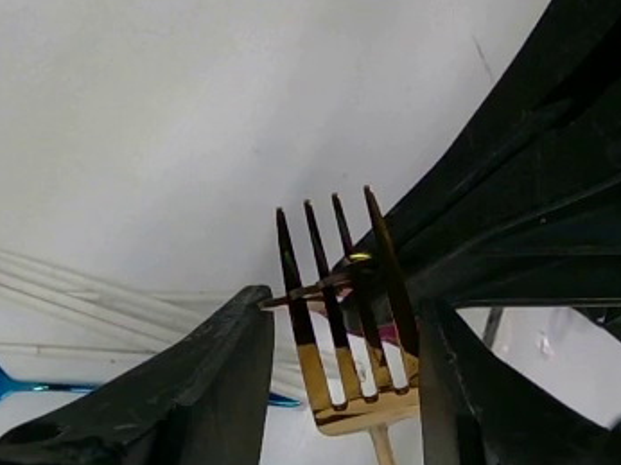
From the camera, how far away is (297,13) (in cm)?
50.8

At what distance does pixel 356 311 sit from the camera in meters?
0.16

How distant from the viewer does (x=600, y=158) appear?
0.416ft

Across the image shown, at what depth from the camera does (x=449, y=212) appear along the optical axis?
15.0 centimetres

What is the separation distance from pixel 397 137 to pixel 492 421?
44.1cm

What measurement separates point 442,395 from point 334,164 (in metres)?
0.39

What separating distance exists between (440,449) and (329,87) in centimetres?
42.7

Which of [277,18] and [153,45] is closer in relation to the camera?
[153,45]

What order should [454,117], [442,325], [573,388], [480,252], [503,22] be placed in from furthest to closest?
[503,22] > [454,117] > [573,388] > [480,252] > [442,325]

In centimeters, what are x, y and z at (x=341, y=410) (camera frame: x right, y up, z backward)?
(0.7, -4.0, -15.7)

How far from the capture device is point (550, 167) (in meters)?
0.13

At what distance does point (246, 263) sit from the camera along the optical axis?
0.43 metres

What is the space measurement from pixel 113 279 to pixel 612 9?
1.061 ft

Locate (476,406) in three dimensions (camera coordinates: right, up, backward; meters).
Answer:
(0.020, -0.021, -0.085)

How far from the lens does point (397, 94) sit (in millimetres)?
523

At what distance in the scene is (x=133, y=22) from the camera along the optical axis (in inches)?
17.82
